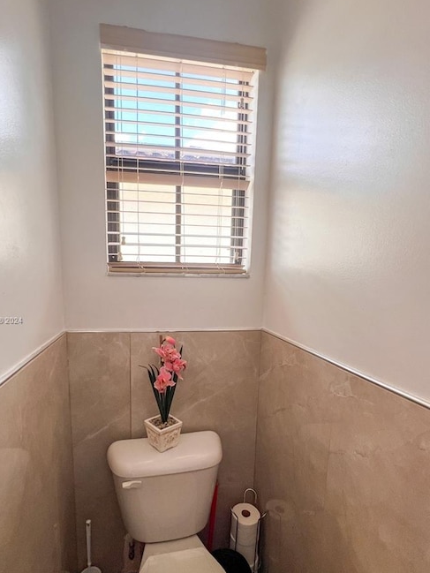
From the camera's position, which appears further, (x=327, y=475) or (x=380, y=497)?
(x=327, y=475)

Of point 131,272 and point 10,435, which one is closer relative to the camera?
point 10,435

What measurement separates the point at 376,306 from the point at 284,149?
75 centimetres

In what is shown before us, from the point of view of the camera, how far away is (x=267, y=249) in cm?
134

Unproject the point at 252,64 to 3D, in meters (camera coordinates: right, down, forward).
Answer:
(0.13, -0.85, 1.28)

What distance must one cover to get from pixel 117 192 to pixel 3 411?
92cm

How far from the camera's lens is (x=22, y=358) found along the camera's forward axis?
738 mm

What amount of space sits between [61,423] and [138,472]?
349 millimetres

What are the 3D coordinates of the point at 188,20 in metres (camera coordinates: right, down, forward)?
(-0.11, -0.97, 1.23)

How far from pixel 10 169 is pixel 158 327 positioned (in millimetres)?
734

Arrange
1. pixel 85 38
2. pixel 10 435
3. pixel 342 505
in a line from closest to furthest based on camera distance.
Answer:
1. pixel 10 435
2. pixel 342 505
3. pixel 85 38

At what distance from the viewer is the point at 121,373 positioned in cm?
119

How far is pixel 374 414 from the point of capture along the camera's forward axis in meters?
0.73

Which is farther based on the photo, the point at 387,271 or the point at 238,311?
the point at 238,311

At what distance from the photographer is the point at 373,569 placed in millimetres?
683

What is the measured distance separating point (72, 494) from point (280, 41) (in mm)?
2047

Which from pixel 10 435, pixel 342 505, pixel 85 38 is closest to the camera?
pixel 10 435

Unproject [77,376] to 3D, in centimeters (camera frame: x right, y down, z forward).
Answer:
(-58, 39, 115)

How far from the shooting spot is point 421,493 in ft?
1.96

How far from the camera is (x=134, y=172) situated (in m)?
1.23

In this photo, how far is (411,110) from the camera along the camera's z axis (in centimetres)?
71

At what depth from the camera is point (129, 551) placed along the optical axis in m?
1.22

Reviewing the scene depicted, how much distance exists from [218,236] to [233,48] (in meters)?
0.69
